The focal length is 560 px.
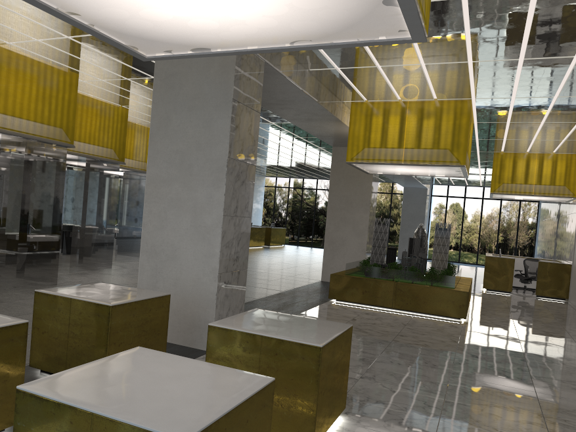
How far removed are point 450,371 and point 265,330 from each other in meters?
5.33

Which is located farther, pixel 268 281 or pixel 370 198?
pixel 370 198

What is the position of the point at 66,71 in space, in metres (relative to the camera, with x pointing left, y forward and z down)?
(5.84, 14.20, -3.89)

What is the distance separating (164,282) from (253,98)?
12.4ft

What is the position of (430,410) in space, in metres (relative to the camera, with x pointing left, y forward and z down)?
(-1.84, 8.09, 2.61)

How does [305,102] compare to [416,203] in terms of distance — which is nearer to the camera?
[305,102]

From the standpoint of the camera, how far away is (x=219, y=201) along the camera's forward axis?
31.6ft

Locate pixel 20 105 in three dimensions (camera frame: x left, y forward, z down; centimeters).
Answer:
(642, 1264, -271)

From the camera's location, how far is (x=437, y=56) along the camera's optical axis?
483 inches

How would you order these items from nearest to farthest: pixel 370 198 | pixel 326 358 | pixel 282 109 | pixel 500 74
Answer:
pixel 326 358, pixel 500 74, pixel 282 109, pixel 370 198

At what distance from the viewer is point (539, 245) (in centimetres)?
4185

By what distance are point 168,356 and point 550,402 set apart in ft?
22.6

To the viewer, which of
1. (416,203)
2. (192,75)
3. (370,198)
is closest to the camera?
(192,75)

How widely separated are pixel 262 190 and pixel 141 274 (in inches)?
1598

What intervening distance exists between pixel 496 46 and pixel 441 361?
5.93 meters

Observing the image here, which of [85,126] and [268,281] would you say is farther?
[268,281]

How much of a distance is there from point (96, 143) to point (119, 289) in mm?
11503

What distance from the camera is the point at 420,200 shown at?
4428 centimetres

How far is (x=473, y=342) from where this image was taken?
13607 mm

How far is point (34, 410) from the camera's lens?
3367 mm

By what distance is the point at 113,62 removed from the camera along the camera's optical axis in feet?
43.7

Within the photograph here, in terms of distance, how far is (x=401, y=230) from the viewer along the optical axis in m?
44.6

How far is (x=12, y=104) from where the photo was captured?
12.4m
